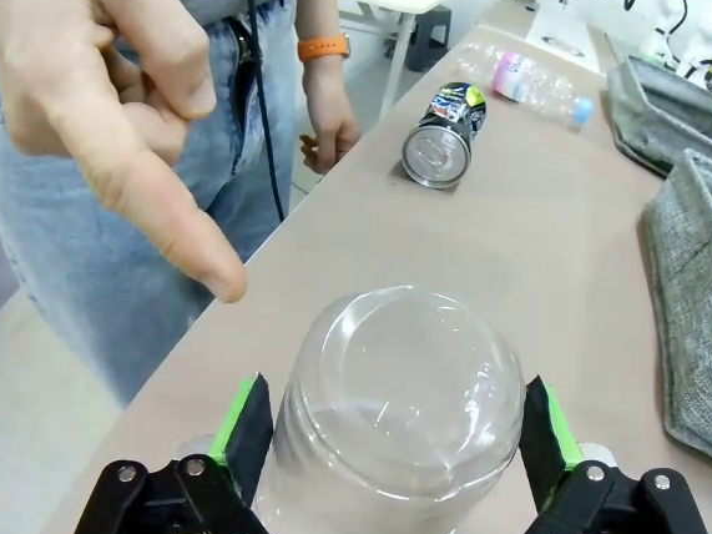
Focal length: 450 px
Farther one, the cup located at (399, 397) or the spot at (687, 352)?
1) the cup located at (399, 397)
2) the spot at (687, 352)
Answer: 2)
depth of the spot at (211, 126)
1) 700 millimeters
2) 336 millimeters
Answer: 2)
Tell me the distance from the camera to the spot at (101, 524).
1) 286 millimeters
2) 39 millimeters
3) 147 millimeters
4) 75 millimeters
Answer: 4)
The spot at (555, 423) — depth?
1) 27 millimeters
2) 13 millimeters
3) 54 millimeters
4) 109 millimeters
Answer: 4)
what's the gap in depth from the spot at (407, 399) to the spot at (412, 149)
1) 959 millimeters
2) 100 millimeters
3) 451 millimeters
4) 212 millimeters
Answer: 4)
Give me the direct distance from the spot at (101, 524) to the cup located at (399, 397).
1) 52 millimeters
2) 82 millimeters
Answer: 2)
Can you tell how far the spot at (274, 48) is from the camera?
1) 1246 millimeters
2) 669 millimeters
3) 193 millimeters
4) 359 millimeters
Answer: 4)
Work out how far the spot at (407, 399) is from the spot at (687, 352).
1) 216 millimeters
2) 118 millimeters
Answer: 1)
